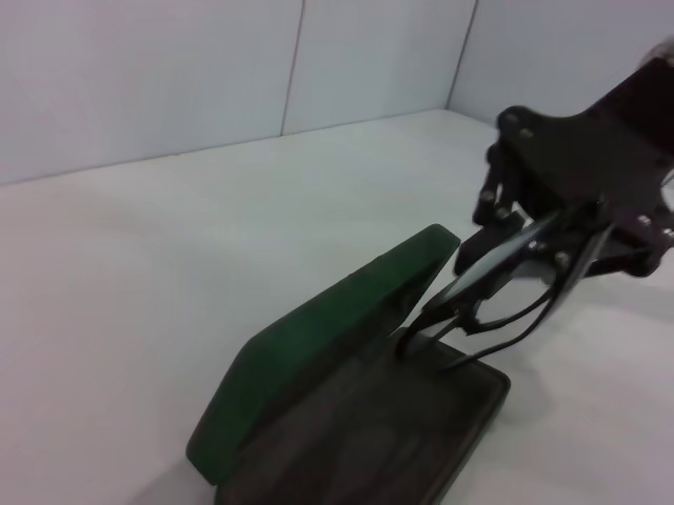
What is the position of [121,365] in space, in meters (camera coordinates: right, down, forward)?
(-0.097, 0.051, 0.299)

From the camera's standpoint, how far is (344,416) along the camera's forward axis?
288 millimetres

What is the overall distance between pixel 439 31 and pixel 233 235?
0.518 metres

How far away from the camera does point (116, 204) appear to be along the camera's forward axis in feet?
1.456

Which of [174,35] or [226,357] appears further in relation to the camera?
[174,35]

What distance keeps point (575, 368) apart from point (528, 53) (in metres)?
0.599

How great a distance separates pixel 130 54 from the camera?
0.461 metres

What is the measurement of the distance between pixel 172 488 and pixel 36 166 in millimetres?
286

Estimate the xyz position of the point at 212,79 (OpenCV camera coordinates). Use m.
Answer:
(-0.098, -0.147, 0.537)

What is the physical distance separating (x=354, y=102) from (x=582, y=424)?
49.0 cm

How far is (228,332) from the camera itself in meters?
0.338

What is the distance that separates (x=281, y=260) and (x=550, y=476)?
20.8 cm

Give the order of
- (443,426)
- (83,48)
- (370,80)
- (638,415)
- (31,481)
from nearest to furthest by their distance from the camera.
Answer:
(31,481) < (443,426) < (638,415) < (83,48) < (370,80)

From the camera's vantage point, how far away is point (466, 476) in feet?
0.919

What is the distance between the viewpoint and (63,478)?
238mm

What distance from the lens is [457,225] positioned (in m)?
0.545

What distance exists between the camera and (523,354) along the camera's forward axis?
381 millimetres

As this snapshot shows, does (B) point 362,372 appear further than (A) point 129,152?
No

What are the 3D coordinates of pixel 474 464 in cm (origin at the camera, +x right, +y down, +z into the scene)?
(6.4, 9.4, 28.8)

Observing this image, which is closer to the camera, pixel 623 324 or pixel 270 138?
pixel 623 324

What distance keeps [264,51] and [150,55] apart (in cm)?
12.9

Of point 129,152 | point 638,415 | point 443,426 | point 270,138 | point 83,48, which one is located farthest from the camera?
point 270,138

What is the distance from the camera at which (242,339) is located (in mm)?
336
